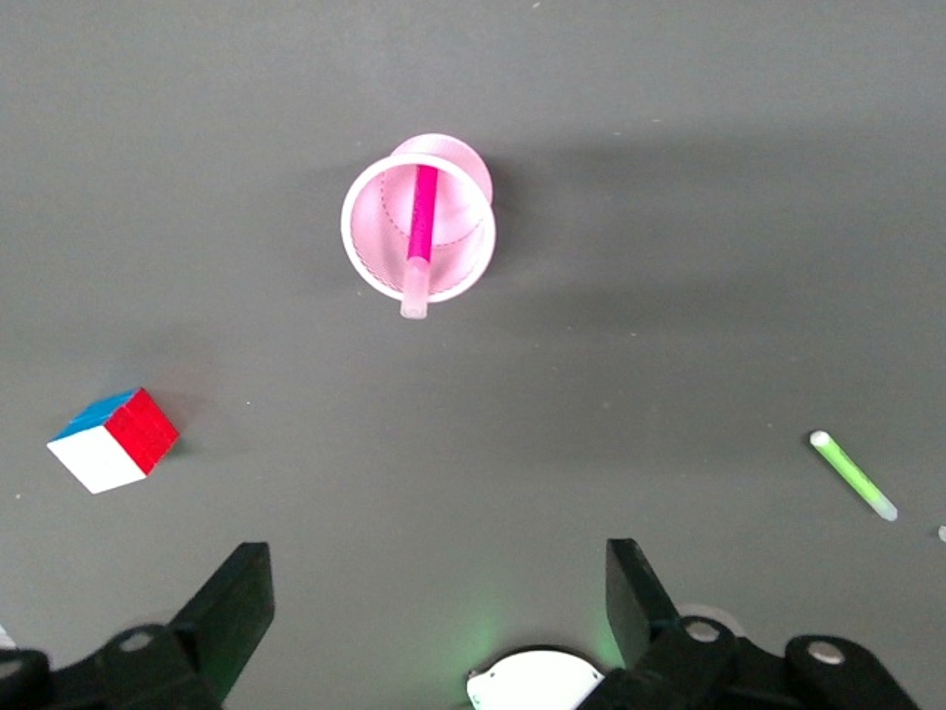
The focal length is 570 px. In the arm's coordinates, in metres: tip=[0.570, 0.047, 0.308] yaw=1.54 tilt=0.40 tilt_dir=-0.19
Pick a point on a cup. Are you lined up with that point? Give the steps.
Cup: pixel (466, 266)
Where the gripper would land: (487, 254)
Error right in the image ≈ -0.010 m
Error up in the image ≈ 0.016 m, after correcting for the viewing angle (in raw pixels, the point is below the landing spot)
Image right, in the arm's axes = (cos(yaw), sin(yaw)) = (cos(1.54), sin(1.54)) = (0.031, 1.000)
Image up, in the arm's axes = (-sin(yaw), cos(yaw)) = (-1.000, 0.031)
Move = error right · image right + error up · image up = -0.010 · (0.031, 1.000) + 0.016 · (-1.000, 0.031) = (-0.016, -0.010) m
Goal = tip + move = (0.570, 0.047) + (-0.016, -0.010) = (0.554, 0.037) m
Length of the move = √((-0.016)² + (-0.010)²) = 0.019 m
Lined up (within 0.02 m)? 0.019 < 0.02, so yes
